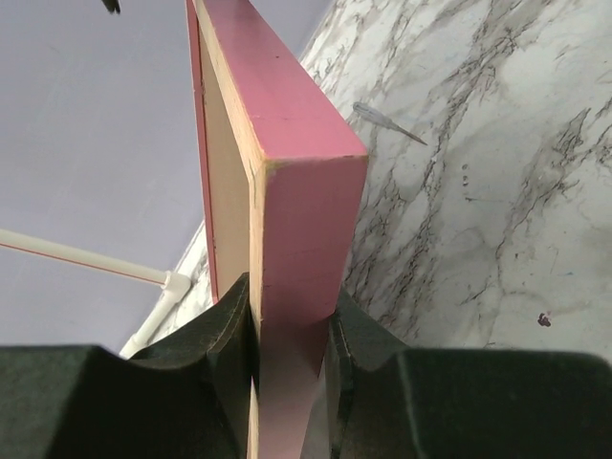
Q: Depth comparison between the spot at pixel <121, 404> and the spot at pixel <545, 38>: which is farther?
A: The spot at pixel <545, 38>
Q: Depth comparison between the spot at pixel <587, 126> and the spot at pixel <167, 250>: which is farther?
A: The spot at pixel <167, 250>
Q: Depth comparison between the spot at pixel <592, 27> and the spot at pixel <463, 46>: which is farther?
A: The spot at pixel <463, 46>
Q: distance the spot at pixel <592, 27> and the spot at pixel <167, 250>
A: Approx. 27.9 inches
